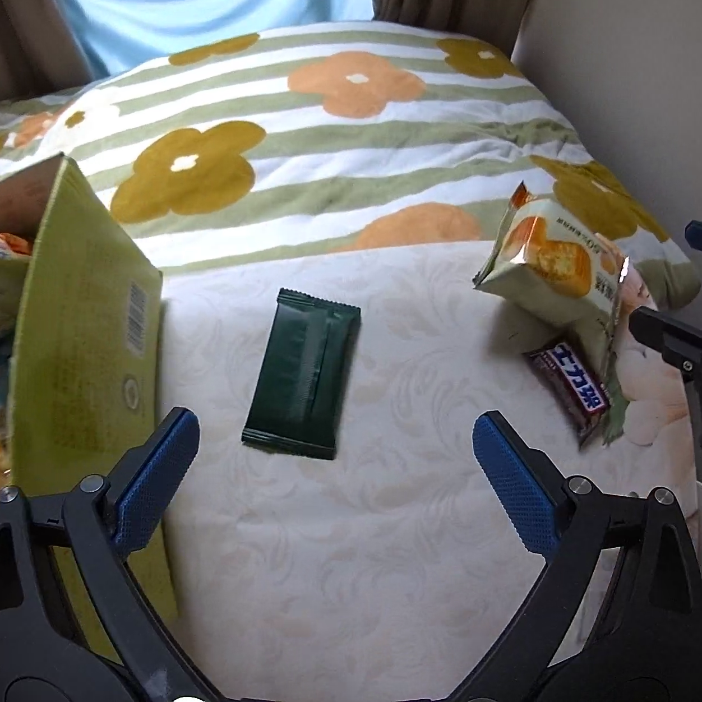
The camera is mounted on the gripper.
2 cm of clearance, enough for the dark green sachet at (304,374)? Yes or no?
no
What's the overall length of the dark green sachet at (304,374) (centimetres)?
~9.6 cm
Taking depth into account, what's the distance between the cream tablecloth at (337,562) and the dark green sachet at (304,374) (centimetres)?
~11.3 cm
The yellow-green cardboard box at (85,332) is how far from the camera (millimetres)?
~121 mm
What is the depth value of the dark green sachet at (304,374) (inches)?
~7.8 in
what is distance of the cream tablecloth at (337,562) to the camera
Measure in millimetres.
~157 mm
